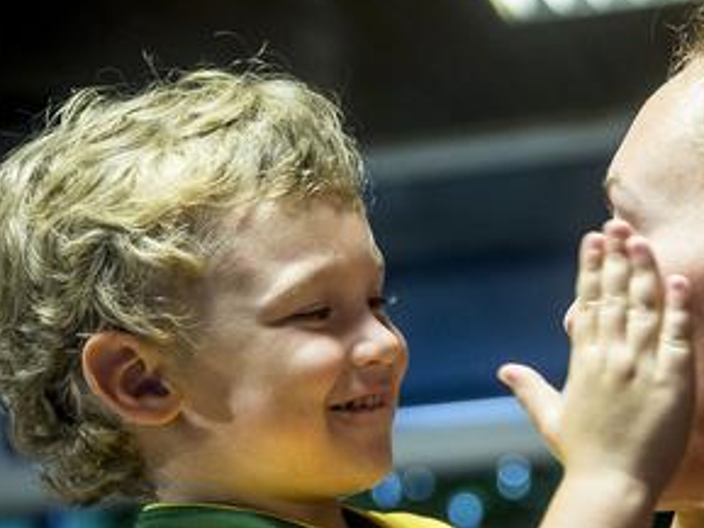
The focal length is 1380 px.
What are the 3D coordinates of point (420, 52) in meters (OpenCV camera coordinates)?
(0.21, -0.65, 4.31)

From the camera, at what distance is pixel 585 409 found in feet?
3.29

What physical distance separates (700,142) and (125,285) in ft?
1.79

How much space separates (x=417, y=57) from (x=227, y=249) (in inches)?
123

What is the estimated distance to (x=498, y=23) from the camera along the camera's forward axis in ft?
13.3

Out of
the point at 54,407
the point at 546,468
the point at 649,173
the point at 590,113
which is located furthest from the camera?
the point at 590,113

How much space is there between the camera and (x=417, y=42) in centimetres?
422

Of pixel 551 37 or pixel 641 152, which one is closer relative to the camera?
pixel 641 152

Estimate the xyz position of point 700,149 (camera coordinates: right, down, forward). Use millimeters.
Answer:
(300, -100, 1175)

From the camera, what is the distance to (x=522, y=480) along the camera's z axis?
162 inches

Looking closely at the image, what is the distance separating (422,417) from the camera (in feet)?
15.8

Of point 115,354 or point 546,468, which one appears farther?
point 546,468

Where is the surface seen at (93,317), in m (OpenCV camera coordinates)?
(-0.24, 0.05, 1.36)

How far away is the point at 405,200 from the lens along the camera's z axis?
16.5 feet

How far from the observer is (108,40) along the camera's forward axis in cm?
420

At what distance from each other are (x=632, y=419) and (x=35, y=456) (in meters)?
0.74

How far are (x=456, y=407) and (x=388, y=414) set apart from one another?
341 cm

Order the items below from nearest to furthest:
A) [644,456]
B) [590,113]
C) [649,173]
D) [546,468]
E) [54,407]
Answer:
[644,456] → [649,173] → [54,407] → [546,468] → [590,113]

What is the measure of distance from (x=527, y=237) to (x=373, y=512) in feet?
11.7

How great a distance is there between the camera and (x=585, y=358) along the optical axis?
102cm

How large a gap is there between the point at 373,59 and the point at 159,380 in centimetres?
314

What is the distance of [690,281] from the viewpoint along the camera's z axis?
3.76 feet

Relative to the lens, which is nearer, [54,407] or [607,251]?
[607,251]
